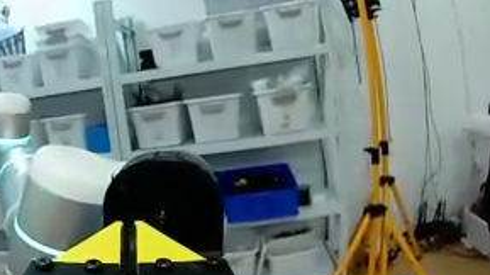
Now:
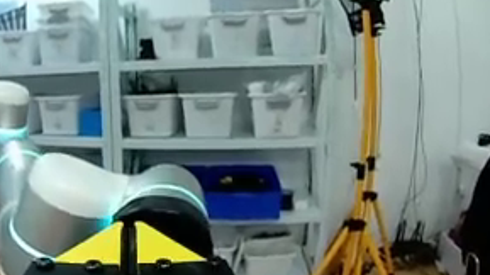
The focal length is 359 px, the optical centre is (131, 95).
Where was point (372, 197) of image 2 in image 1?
[389, 182]
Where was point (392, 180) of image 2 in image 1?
[408, 163]
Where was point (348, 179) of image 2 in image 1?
[363, 165]
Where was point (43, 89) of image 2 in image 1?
[47, 110]
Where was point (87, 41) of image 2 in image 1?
[87, 58]
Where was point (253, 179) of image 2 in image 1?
[268, 178]
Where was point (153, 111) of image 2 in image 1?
[160, 120]
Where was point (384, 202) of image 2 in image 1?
[402, 186]
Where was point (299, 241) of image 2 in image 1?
[321, 236]
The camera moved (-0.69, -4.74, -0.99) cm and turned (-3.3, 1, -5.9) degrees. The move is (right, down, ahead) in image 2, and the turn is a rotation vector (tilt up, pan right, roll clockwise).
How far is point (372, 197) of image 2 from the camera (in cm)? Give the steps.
Match in image 1: (389, 182)
Lens distortion: too large to triangulate
Depth by eye ≈ 156.5 cm
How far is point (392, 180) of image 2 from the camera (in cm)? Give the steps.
Match in image 1: (408, 163)
Lens distortion: too large to triangulate
Depth by eye ≈ 191.5 cm
